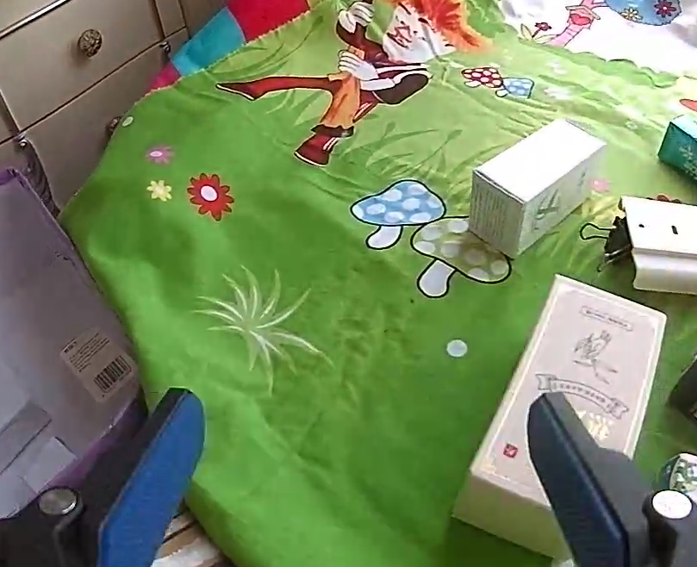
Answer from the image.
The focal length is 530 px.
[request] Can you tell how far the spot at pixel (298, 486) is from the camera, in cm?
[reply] 21 centimeters
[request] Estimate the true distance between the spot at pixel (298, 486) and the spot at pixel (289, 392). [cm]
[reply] 5 centimeters
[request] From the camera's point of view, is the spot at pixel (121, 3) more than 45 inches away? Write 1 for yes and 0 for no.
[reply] 0
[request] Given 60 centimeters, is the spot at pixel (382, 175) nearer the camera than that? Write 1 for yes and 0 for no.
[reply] 1
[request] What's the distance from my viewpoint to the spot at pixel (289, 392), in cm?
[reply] 24 centimeters
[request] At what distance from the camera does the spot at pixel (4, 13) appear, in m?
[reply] 0.38 meters
